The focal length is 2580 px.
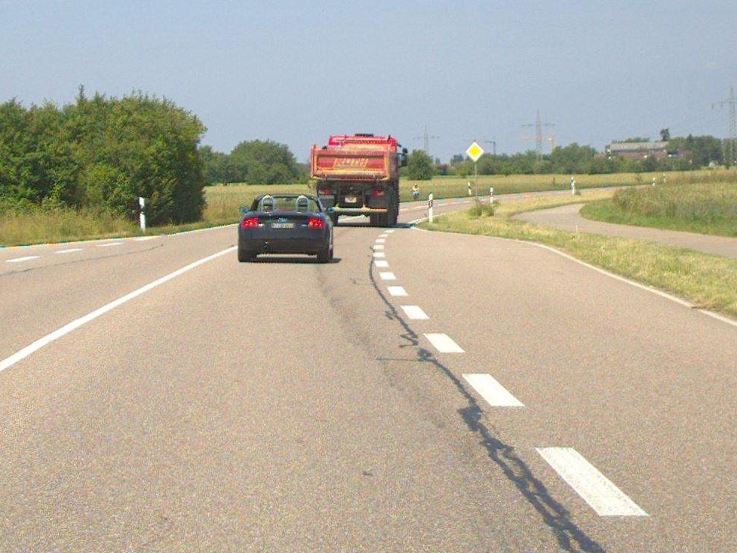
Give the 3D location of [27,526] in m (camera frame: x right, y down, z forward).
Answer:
(-1.51, 1.10, 11.43)

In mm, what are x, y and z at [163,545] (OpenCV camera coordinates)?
(-866, 1124, 10897)

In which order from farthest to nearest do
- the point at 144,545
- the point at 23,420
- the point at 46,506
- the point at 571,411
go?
1. the point at 571,411
2. the point at 23,420
3. the point at 46,506
4. the point at 144,545

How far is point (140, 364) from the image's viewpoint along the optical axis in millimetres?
21410

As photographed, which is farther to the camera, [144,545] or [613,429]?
[613,429]

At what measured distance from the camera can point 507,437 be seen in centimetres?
1588

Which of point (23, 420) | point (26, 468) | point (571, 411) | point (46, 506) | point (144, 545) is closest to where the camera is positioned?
point (144, 545)

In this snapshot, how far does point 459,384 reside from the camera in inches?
794

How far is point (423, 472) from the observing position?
13856mm

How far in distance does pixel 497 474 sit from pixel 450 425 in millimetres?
2548

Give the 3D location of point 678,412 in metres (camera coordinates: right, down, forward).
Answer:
(2.13, 0.92, 17.93)

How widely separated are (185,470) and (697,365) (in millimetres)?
9427

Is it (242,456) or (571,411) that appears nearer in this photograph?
(242,456)

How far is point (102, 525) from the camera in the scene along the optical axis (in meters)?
11.5

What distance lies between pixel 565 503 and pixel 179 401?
5843 mm

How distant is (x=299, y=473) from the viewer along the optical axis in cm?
1365

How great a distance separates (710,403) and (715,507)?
6301 mm

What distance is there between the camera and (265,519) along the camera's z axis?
11.9 m

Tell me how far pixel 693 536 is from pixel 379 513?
1.50 m

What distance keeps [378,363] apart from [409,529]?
35.1 feet

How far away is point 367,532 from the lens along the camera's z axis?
11311 millimetres

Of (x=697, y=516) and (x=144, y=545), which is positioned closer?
(x=144, y=545)

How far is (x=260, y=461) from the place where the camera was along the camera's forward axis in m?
14.3
